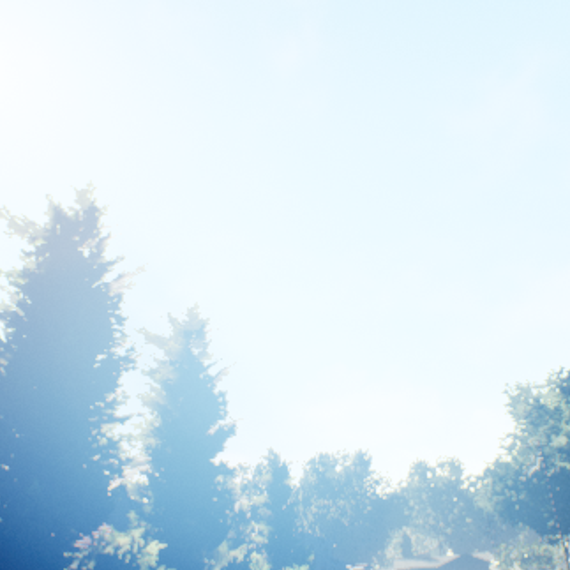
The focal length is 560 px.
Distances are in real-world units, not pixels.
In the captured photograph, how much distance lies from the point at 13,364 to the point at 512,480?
6046 centimetres

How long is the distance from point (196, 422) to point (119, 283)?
534 cm

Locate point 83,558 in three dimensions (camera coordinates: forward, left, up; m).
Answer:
(10.32, 3.81, -5.23)

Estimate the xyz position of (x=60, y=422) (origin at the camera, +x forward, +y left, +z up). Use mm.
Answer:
(10654, 4298, -2694)

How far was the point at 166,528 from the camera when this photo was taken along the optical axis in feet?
48.0

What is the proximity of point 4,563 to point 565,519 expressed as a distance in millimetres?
64674

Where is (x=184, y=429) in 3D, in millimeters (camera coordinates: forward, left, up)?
(16658, 3025, -4431)

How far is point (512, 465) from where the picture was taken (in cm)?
6788

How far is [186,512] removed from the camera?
49.1 feet

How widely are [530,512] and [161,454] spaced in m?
60.1

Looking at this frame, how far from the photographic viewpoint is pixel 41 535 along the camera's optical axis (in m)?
9.30

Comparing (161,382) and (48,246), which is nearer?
(48,246)

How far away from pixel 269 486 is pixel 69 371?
5334cm

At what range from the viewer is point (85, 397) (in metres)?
10.6

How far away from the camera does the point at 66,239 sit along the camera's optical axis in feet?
41.0

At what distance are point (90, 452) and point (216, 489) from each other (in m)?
6.24

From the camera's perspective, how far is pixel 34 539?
929 cm

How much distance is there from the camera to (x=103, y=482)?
9.86 meters

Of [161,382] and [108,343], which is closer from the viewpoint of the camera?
[108,343]

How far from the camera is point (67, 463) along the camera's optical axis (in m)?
10.6
